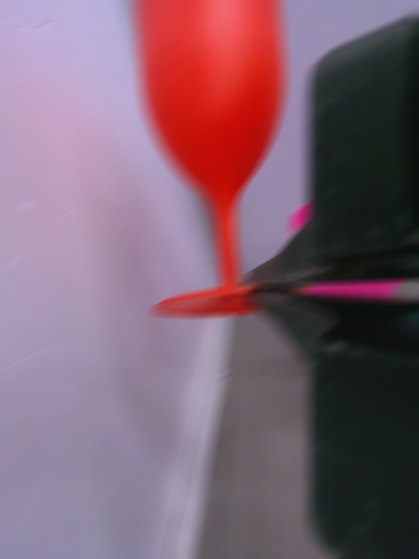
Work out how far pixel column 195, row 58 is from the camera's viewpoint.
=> Approximately 15.4 cm.
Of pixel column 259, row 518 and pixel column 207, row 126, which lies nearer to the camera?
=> Pixel column 207, row 126.
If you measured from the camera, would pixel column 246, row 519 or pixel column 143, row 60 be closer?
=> Pixel column 143, row 60.
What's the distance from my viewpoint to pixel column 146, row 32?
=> Approximately 16.9 cm.
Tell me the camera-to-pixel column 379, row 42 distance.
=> Approximately 3.0 cm.
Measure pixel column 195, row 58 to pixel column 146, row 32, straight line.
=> Approximately 3.7 cm.
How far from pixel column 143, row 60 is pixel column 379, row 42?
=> Approximately 18.0 cm.
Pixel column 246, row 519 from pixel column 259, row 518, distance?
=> Approximately 1.0 cm.
